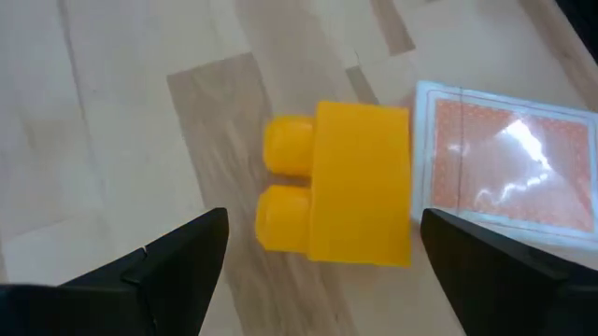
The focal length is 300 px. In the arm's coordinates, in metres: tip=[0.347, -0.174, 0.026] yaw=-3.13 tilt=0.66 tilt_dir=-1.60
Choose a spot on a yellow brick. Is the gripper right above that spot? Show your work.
Yellow brick: at (340, 182)
Where the gripper would land: (326, 226)
Offset right in the picture ~ 0.006 m
Offset up in the picture ~ 0.017 m
Picture right, in the arm's axes = (cos(yaw), sin(yaw)) = (cos(-3.13), sin(-3.13)) = (-1.000, -0.012)
Picture up, in the arm's axes = (-sin(yaw), cos(yaw)) = (0.012, -1.000)
Move = offset right * picture right + offset up * picture up = 0.006 * (-1.000, -0.012) + 0.017 * (0.012, -1.000) = (-0.006, -0.017) m
Target = tip + move = (0.347, -0.174) + (-0.006, -0.017) = (0.341, -0.191) m
Length of the move = sqrt((-0.006)**2 + (-0.017)**2) = 0.018 m
Lined up (within 0.02 m)? 0.018 < 0.02, so yes
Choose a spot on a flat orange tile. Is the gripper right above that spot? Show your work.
Flat orange tile: at (505, 168)
Where the gripper would land: (326, 226)
Offset right in the picture ~ 0.089 m
Offset up in the picture ~ 0.030 m
Picture right, in the arm's axes = (cos(yaw), sin(yaw)) = (cos(-3.13), sin(-3.13)) = (-1.000, -0.012)
Picture up, in the arm's axes = (-sin(yaw), cos(yaw)) = (0.012, -1.000)
Move = offset right * picture right + offset up * picture up = 0.089 * (-1.000, -0.012) + 0.030 * (0.012, -1.000) = (-0.089, -0.031) m
Target = tip + move = (0.347, -0.174) + (-0.089, -0.031) = (0.258, -0.205) m
Length of the move = sqrt((-0.089)**2 + (-0.031)**2) = 0.094 m
Lined up (within 0.02 m)? 0.094 >= 0.02, so no
